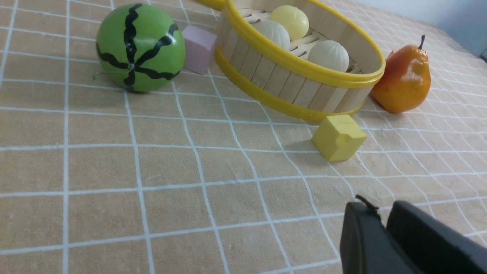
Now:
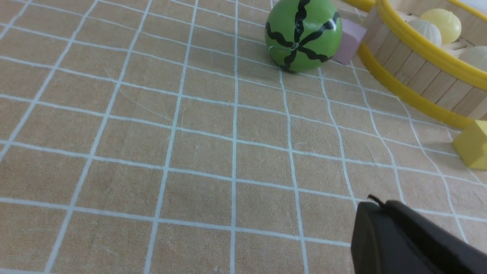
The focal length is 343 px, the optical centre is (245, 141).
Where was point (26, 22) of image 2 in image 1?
out of view
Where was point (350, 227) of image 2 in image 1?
[212, 264]
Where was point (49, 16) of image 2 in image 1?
out of view
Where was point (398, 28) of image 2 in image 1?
[245, 34]
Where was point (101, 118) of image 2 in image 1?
out of view
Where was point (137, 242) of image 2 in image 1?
out of view
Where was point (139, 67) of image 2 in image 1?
out of view
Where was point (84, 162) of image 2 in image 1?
out of view
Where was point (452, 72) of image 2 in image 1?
[300, 72]
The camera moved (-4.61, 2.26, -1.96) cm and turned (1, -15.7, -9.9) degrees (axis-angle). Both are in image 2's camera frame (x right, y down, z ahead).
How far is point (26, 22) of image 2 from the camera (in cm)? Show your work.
In image 1: out of view, so can't triangulate
Depth by eye ~ 26.6 cm
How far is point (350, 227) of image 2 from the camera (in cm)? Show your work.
In image 1: (212, 264)
Lens distortion: small
Corrected for the turn = (212, 264) rotated by (-1, 15.7, 9.9) degrees = (285, 272)
Parallax in x = 285 - 350 = -65 px
Pixels from centre = 285 - 245 = 40 px
Depth = (focal length * move right - pixels from centre * move ahead) / parallax = (343 * (-4.61) - 40 * (-1.96)) / (-65) = (-1581.23 - (-78.4)) / (-65) = -1502.83 / (-65) = 23.1 cm
